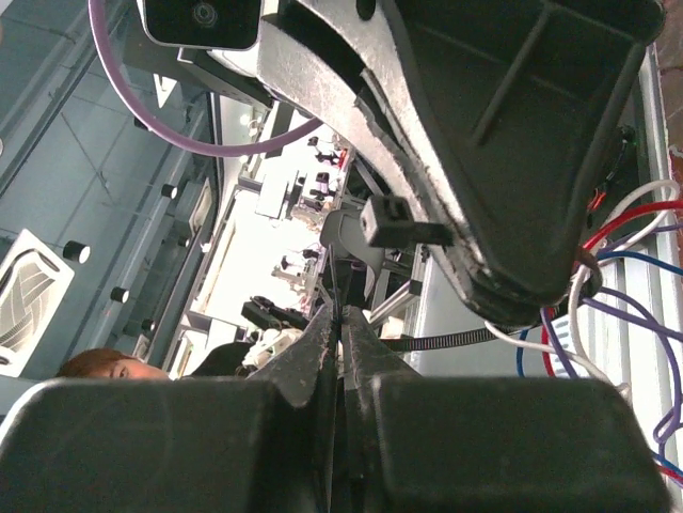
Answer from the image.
front-most of the spot at (642, 469), the spot at (456, 97): The spot at (642, 469)
depth to the spot at (541, 74): 0.100 m
the spot at (265, 262) z distance from camera: 3.591 m
distance between the spot at (314, 249) and the spot at (456, 97): 3.582 m
